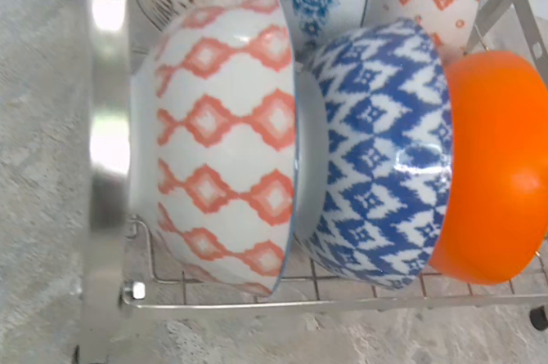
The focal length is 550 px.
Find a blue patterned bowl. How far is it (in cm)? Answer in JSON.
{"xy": [377, 68], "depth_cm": 21.1}
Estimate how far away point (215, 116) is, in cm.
17.5
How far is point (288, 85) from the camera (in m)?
0.176
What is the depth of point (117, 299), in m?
0.189
